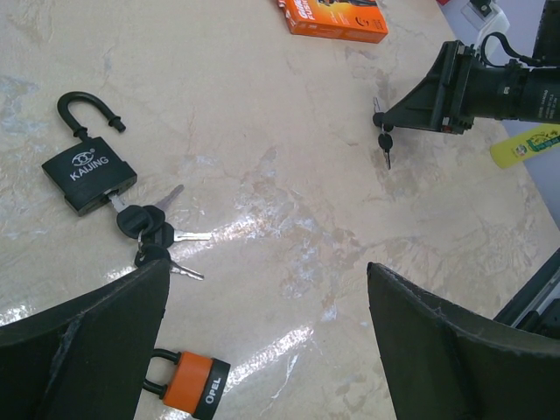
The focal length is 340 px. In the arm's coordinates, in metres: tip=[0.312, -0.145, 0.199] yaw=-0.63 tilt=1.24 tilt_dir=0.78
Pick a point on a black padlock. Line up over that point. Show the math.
Black padlock: at (90, 171)
Where the gripper would land: (187, 306)
Gap right in the image ≈ -0.094 m
Gap up in the image ≈ 0.101 m
Image right, in the arm's axes = (cos(yaw), sin(yaw)) = (cos(-0.63), sin(-0.63)) = (0.808, -0.589)
Image up, in the arm's axes = (-sin(yaw), cos(yaw)) = (0.589, 0.808)
Move = gap right × image right + gap up × image up = -0.094 × (0.808, -0.589) + 0.101 × (0.589, 0.808) = (-0.016, 0.137) m
Goal = tip + move = (0.312, -0.145) + (-0.016, 0.137) = (0.296, -0.008) m
Distance to move = √((-0.016)² + 0.137²) = 0.138 m
Lined up before moving (within 0.02 m)? 0.138 ≥ 0.02, so no
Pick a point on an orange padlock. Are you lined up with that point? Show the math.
Orange padlock: at (194, 388)
Where the gripper would land: (187, 306)
Gap right in the image ≈ 0.008 m
Gap up in the image ≈ -0.065 m
Image right, in the arm's axes = (cos(yaw), sin(yaw)) = (cos(-0.63), sin(-0.63)) = (0.808, -0.589)
Image up, in the arm's axes = (-sin(yaw), cos(yaw)) = (0.589, 0.808)
Move = gap right × image right + gap up × image up = 0.008 × (0.808, -0.589) + (-0.065) × (0.589, 0.808) = (-0.032, -0.057) m
Goal = tip + move = (0.312, -0.145) + (-0.032, -0.057) = (0.280, -0.202) m
Distance to move = √((-0.032)² + (-0.057)²) = 0.065 m
Lined up (within 0.02 m)? 0.065 ≥ 0.02, so no
